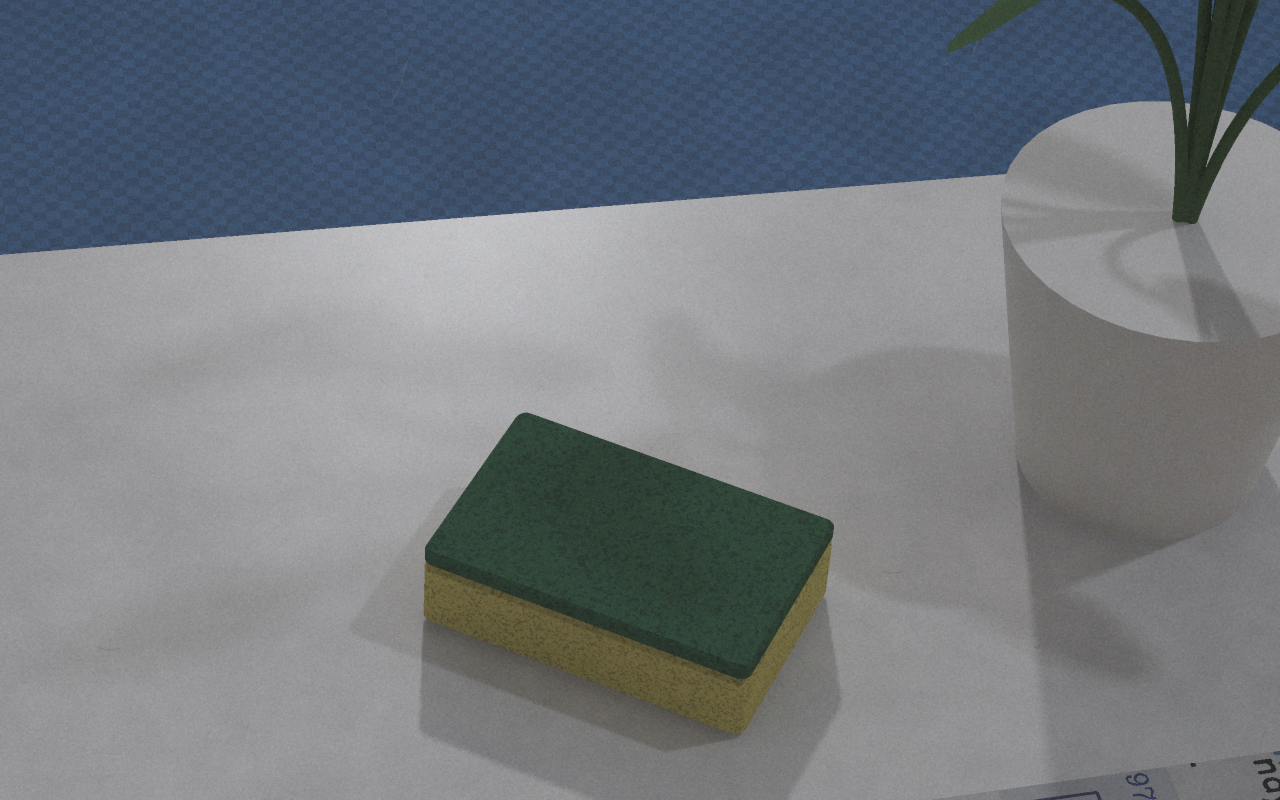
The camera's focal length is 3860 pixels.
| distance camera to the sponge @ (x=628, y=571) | 115 cm |
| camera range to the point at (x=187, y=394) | 123 cm |
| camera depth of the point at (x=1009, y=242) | 116 cm |
